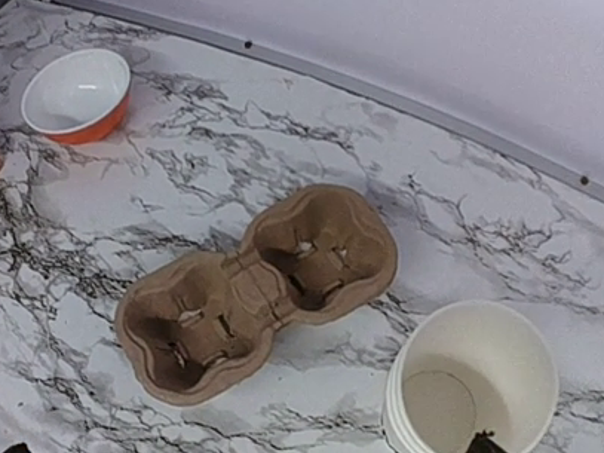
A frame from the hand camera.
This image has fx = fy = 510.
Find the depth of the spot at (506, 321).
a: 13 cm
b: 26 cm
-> b
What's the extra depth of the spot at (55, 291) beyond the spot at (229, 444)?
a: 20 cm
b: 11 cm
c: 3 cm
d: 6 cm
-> d
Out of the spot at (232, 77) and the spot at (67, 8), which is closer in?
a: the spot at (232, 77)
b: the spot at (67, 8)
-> a
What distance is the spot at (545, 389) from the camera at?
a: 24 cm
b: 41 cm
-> a
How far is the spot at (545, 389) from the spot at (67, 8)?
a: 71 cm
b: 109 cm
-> a
